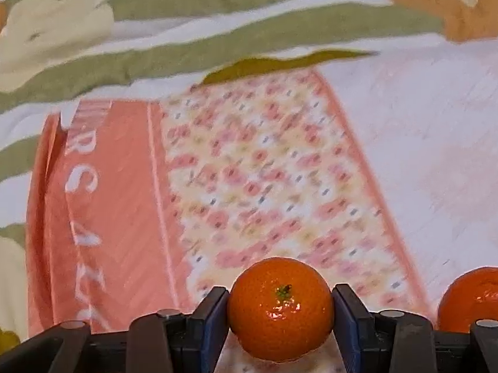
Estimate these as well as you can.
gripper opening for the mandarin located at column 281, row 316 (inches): 1.4
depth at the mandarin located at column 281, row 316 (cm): 13.3
